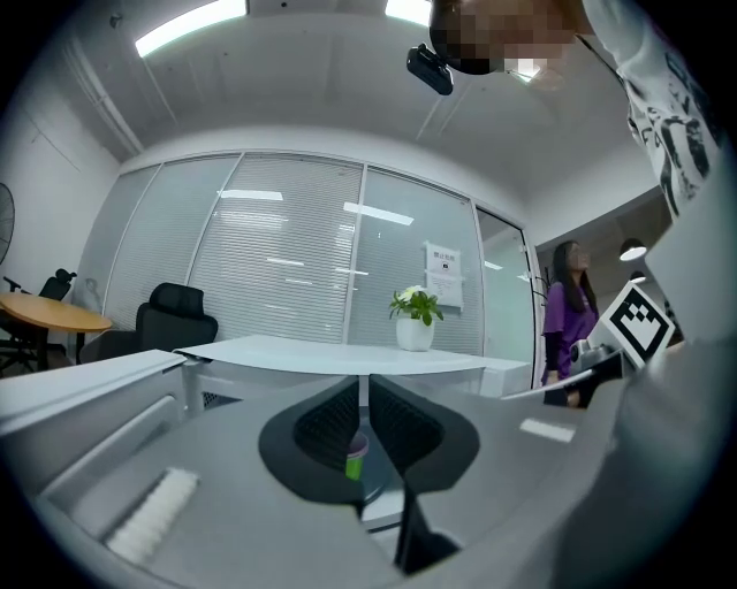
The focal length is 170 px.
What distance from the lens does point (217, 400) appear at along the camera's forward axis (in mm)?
129

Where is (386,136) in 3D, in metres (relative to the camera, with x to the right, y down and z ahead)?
(0.220, -1.613, 1.438)

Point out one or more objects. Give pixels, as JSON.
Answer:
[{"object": "small green purple-rimmed cup", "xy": [356, 456]}]

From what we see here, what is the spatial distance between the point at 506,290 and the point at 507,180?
173.0 cm

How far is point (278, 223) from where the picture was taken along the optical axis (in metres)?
1.049

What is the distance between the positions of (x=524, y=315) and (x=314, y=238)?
2234 millimetres

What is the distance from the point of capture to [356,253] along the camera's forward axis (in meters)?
1.118

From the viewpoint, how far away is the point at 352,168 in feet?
4.192

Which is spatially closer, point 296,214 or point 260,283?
point 260,283

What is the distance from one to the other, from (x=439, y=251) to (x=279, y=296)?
1182 mm

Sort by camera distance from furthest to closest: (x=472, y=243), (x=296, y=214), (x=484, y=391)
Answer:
1. (x=472, y=243)
2. (x=296, y=214)
3. (x=484, y=391)

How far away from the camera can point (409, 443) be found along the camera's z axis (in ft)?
0.219

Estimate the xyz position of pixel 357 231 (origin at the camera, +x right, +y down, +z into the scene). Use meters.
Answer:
(-0.052, -0.411, 1.155)

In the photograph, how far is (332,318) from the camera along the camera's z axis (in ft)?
3.313

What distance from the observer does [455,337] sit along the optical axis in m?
1.176

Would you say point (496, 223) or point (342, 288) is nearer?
point (342, 288)

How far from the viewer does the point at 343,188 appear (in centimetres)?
121.5

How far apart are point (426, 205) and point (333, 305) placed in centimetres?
114.6
